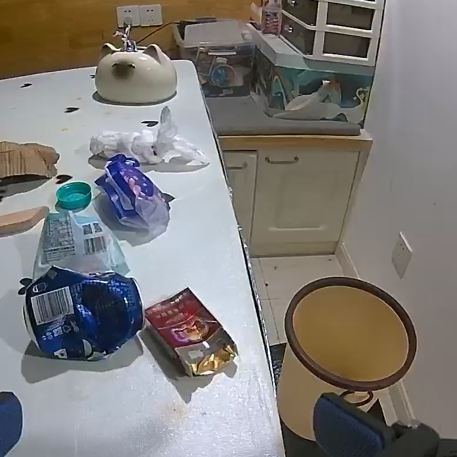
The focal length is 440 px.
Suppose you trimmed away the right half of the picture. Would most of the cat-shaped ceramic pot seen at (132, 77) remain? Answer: yes
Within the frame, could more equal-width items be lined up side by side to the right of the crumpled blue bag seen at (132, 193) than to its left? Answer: yes
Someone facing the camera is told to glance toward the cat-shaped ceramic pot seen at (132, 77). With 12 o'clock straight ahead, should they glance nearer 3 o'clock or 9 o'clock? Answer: 3 o'clock
